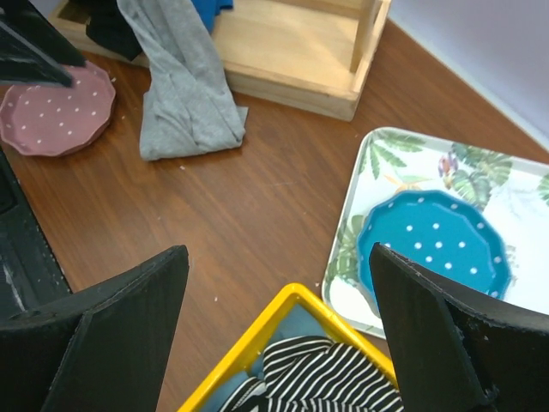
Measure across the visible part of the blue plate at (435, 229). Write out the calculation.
Physical span ≈ 19.2 cm
Edge pixels: (357, 249), (502, 242)
Apparent span = sqrt((502 - 357)^2 + (249 - 242)^2) = 145 px
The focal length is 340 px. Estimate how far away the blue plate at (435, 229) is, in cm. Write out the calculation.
Depth = focal length * physical span / apparent span = 340 * 19.2 / 145 = 45.0 cm
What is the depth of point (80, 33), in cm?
58.5
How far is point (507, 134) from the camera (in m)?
0.534
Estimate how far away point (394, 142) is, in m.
0.531
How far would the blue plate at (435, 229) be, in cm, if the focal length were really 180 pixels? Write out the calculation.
Depth = focal length * physical span / apparent span = 180 * 19.2 / 145 = 23.8 cm
